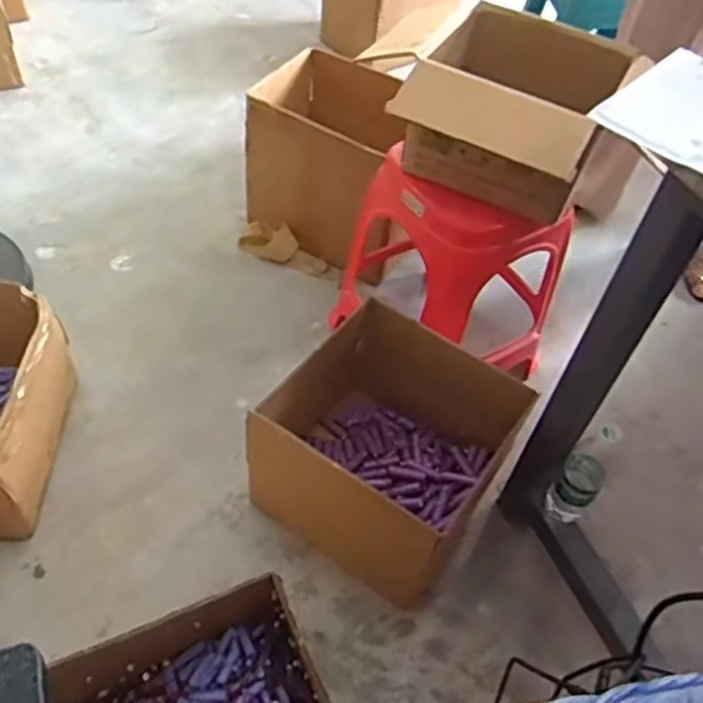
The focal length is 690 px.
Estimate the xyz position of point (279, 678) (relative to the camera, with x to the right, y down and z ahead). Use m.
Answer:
(-0.101, 0.454, 0.967)

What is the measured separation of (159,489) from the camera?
4.358 feet

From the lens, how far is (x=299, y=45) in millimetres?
2722

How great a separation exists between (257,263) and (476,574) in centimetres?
91.7

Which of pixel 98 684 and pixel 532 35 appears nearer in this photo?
pixel 98 684

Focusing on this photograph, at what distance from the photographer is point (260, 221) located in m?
1.82

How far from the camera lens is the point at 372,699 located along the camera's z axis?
3.621ft

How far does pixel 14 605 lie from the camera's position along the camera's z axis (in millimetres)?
1144

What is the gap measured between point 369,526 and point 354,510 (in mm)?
33

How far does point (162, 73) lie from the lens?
223.1 centimetres

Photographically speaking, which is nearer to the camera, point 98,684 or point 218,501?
point 98,684

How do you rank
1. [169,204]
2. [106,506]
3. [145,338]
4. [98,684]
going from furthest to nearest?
[169,204], [145,338], [106,506], [98,684]

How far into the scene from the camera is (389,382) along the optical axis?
1.41 metres

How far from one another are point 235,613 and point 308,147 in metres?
1.03

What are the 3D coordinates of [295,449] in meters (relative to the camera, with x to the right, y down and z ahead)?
(-0.084, 0.146, 1.035)

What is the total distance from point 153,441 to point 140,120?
3.956 ft

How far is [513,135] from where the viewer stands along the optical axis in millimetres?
1004

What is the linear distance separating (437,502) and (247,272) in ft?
2.50

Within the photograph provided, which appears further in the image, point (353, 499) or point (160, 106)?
point (160, 106)

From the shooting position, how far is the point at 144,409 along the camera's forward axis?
142.1 centimetres

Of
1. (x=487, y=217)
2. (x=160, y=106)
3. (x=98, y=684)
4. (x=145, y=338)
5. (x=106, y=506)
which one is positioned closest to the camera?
(x=98, y=684)

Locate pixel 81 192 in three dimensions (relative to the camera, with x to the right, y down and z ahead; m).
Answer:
(-0.759, -0.449, 1.925)

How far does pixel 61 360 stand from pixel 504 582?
2.971 ft
